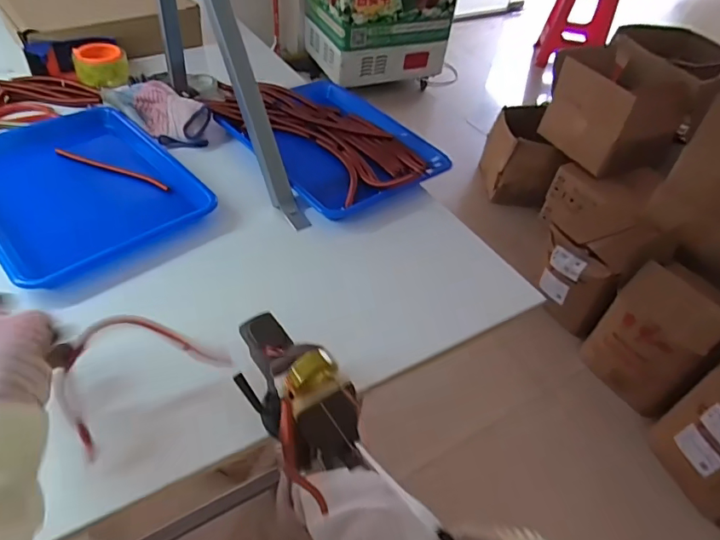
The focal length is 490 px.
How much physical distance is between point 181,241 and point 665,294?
1077 mm

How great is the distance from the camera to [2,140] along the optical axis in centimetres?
67.7

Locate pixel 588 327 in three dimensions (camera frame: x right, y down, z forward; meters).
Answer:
(0.650, 0.164, 1.427)

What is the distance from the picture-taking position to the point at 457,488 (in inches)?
48.73

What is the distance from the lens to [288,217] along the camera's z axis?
0.653m

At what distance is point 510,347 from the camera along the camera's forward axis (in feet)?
4.661

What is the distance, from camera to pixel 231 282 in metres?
0.647

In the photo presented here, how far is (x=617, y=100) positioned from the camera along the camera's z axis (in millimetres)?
1498

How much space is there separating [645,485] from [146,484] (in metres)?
1.240

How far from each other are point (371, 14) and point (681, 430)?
6.293 ft

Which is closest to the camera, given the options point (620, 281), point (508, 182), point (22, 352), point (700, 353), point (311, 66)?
point (22, 352)

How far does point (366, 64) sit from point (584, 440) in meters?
1.828

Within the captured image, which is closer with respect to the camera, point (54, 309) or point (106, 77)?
point (54, 309)

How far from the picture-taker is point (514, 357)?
4.644 ft

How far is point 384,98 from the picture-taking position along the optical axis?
2.531m

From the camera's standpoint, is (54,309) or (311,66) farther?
(311,66)

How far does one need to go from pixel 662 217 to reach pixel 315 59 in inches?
72.84

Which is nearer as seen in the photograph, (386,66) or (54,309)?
(54,309)

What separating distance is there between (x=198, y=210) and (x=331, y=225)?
176mm

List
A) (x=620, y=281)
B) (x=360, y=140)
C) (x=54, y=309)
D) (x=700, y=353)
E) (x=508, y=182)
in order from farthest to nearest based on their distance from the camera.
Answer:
(x=508, y=182) > (x=620, y=281) > (x=700, y=353) > (x=360, y=140) > (x=54, y=309)

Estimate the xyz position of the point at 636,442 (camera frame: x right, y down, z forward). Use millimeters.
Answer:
(683, 427, 1240)

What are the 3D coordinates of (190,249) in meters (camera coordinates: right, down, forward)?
(-0.219, -0.027, 0.621)

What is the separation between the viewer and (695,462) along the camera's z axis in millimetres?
1131
